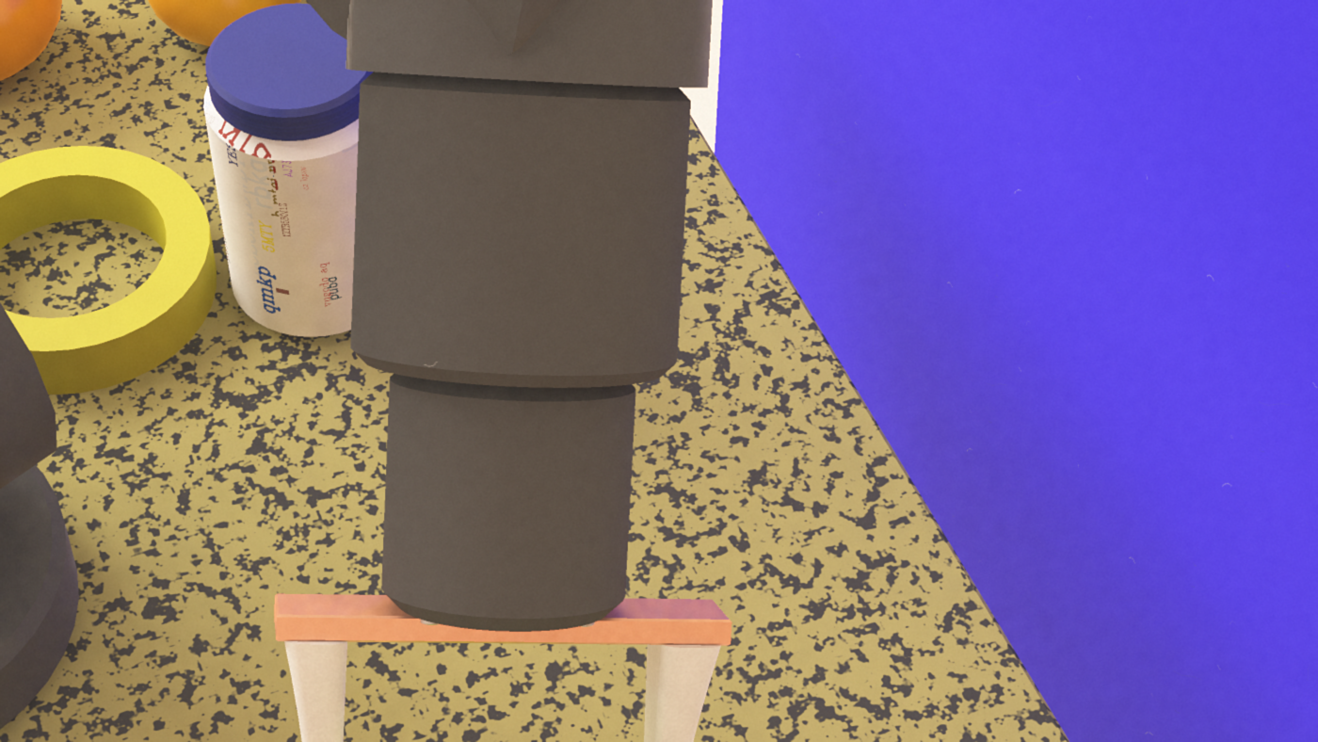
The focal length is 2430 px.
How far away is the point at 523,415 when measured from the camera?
0.518 meters

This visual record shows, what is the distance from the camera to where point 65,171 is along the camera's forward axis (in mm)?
946

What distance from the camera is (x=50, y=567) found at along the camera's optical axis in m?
0.806

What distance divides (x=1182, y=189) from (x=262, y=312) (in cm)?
35.4

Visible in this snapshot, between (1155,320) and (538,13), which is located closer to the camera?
(538,13)

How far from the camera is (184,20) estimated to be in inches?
39.32

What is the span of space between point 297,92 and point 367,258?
0.333 meters

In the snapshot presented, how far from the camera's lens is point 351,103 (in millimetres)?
845

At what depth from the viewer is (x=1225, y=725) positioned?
102.4 cm

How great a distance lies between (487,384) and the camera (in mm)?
511

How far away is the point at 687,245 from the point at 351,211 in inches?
5.86

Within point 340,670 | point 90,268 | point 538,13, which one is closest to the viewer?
point 538,13

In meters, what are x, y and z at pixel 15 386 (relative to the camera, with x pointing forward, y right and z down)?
(0.743, -0.196, 0.005)

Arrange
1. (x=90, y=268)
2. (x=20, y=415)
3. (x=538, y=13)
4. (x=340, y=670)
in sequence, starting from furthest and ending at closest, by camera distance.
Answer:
(x=90, y=268), (x=20, y=415), (x=340, y=670), (x=538, y=13)

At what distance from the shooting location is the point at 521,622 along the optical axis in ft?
1.722

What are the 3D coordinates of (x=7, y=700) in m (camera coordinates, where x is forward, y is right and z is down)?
(0.794, -0.213, 0.107)

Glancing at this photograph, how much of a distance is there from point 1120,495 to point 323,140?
40.4cm

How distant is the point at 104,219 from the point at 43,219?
0.077 ft

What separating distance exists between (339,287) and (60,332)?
0.336 ft

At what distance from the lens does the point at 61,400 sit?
2.951 ft

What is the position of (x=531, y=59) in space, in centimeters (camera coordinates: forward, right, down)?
(49.6, -2.6, -6.3)

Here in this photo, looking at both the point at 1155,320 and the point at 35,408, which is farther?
the point at 1155,320
